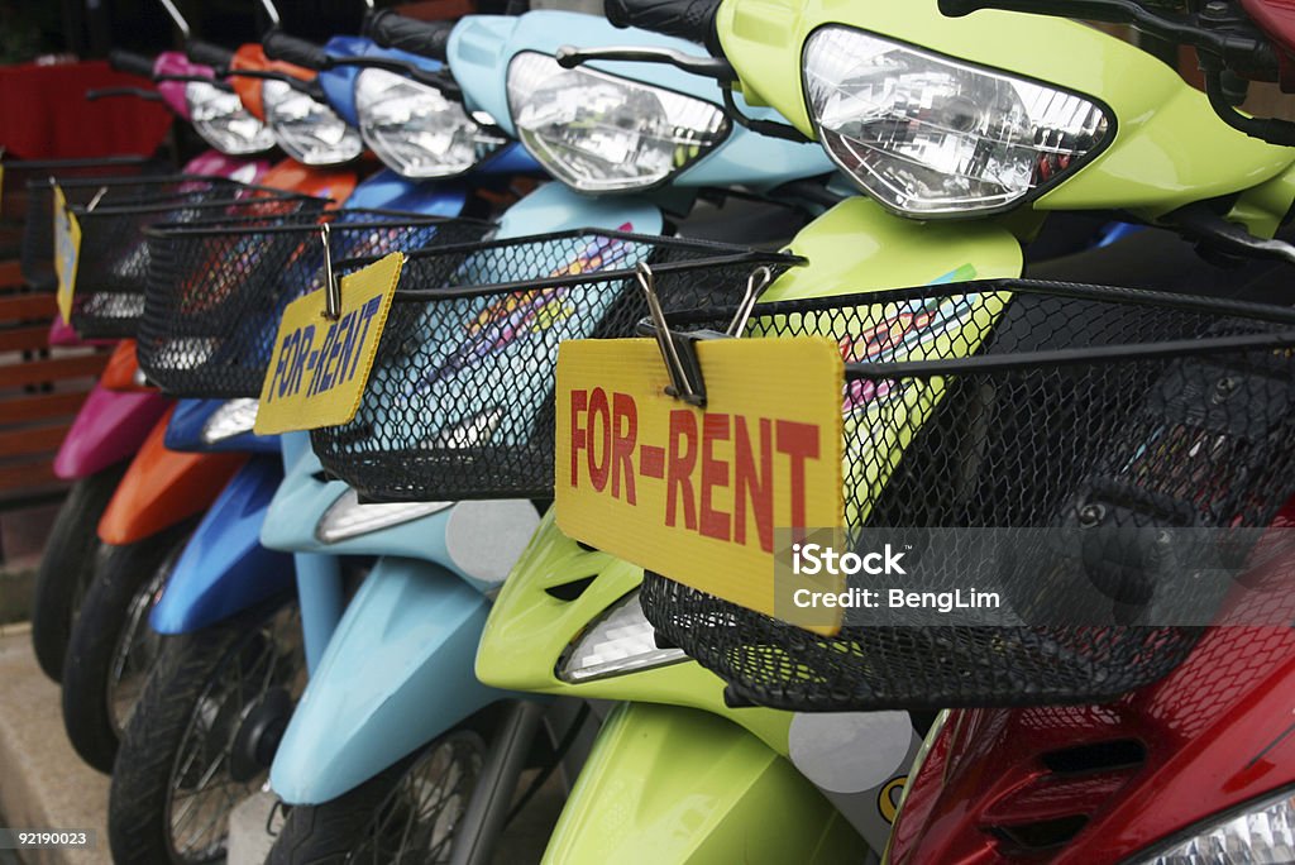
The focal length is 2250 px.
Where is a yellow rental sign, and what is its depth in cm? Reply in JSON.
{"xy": [702, 458], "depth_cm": 137.2}
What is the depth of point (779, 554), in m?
1.312
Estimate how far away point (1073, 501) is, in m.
1.446
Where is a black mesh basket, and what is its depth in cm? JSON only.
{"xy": [505, 354], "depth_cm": 181.9}
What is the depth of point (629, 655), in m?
1.729
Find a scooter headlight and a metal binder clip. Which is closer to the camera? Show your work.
Scooter headlight: pixel (941, 124), depth ≈ 164.7 cm
Metal binder clip: pixel (672, 347), depth ≈ 137.7 cm
Comparison: 137.7 < 164.7
Closer to the camera: metal binder clip
